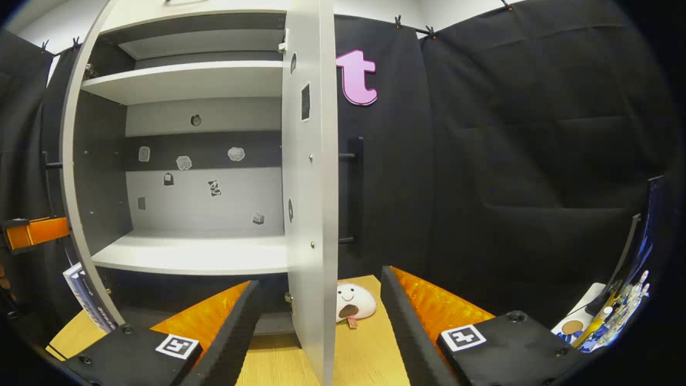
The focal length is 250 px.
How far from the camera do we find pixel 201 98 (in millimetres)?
555

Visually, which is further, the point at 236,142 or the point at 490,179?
the point at 490,179

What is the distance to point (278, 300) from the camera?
27.16 inches

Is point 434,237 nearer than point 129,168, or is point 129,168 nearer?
point 129,168

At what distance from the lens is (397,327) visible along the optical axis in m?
0.106

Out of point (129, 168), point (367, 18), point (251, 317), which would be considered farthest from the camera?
point (367, 18)

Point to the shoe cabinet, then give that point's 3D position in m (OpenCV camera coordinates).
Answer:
(191, 264), at (-0.316, 0.181, 0.435)

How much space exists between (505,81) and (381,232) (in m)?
0.907

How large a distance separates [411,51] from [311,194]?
1118 mm

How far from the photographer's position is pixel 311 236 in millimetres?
263

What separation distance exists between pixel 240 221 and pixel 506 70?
1192mm

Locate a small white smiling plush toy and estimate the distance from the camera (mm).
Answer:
[354,304], 693 mm

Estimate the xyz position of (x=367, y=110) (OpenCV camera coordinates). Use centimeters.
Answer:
(10.3, -37.1, 92.9)

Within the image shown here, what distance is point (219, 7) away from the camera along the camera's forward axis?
0.302m

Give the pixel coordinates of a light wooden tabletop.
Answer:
[275,385]

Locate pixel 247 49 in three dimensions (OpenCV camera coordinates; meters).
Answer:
(-0.263, -0.463, 0.549)

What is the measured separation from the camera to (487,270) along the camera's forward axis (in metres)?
0.924

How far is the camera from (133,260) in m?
0.379

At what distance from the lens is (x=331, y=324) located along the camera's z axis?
0.838 feet

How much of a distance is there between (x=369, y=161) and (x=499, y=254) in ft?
2.424
